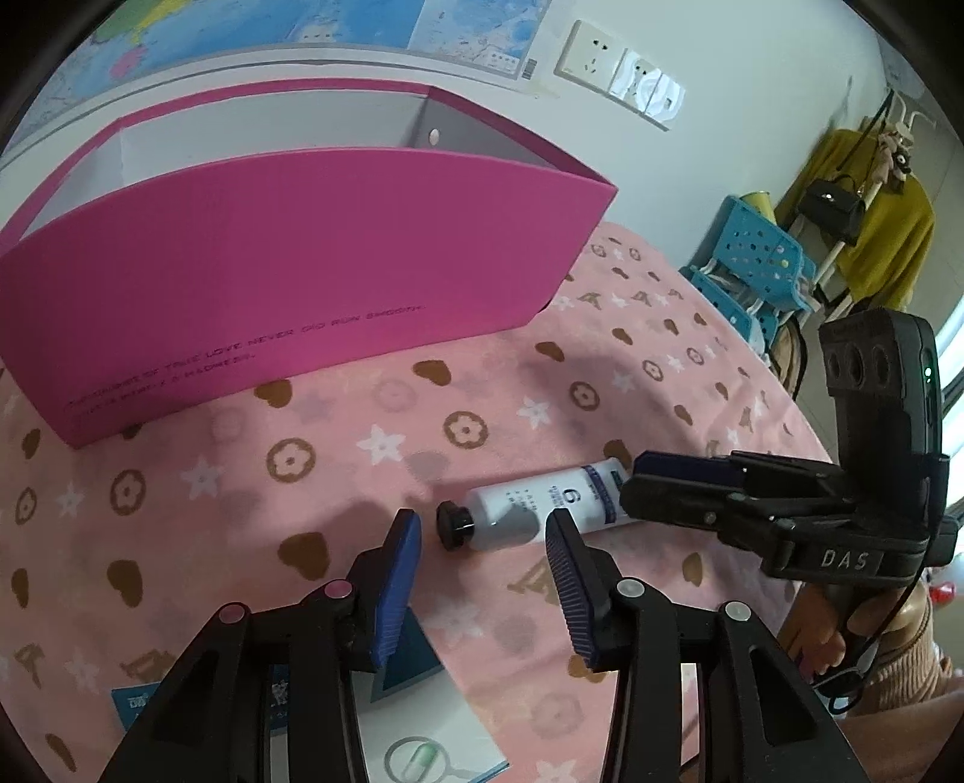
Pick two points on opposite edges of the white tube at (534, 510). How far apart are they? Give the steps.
Actual size ≈ 2.5 cm
Opposite edges: (527, 478), (541, 540)
Size in the image = √((541 − 527)² + (540 − 478)²) = 64 px
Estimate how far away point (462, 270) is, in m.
0.159
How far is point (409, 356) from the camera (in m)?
0.187
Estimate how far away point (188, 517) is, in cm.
10.5
